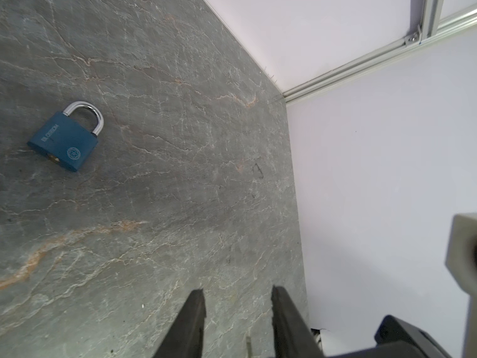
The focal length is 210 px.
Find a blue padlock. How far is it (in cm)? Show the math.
Location: (64, 140)
Endpoints: (50, 159), (93, 105)
Apparent span = sqrt((93 - 50)^2 + (159 - 105)^2) = 69 px
Real span ≈ 6.3 cm
Distance = focal length * real span / apparent span = 210 * 6.3 / 69 = 19.2 cm
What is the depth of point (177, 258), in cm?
26.8
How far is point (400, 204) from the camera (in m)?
0.555
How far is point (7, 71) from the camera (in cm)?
16.8
